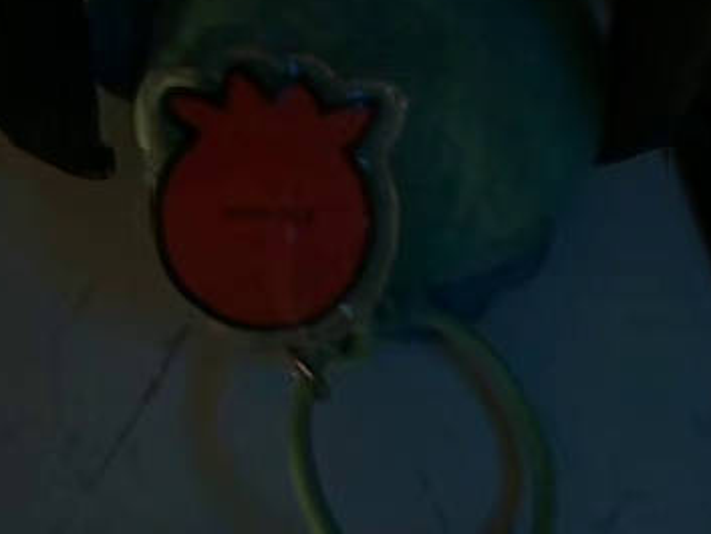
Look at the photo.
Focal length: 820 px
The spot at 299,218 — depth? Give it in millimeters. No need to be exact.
75 millimeters
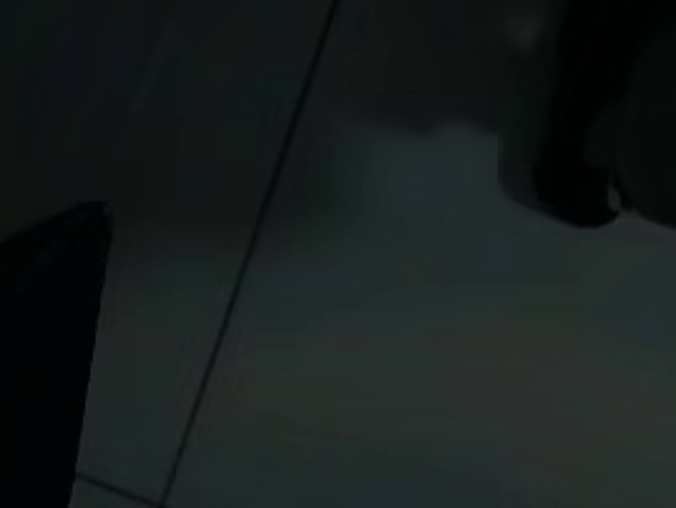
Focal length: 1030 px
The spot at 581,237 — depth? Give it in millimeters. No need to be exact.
606 millimeters
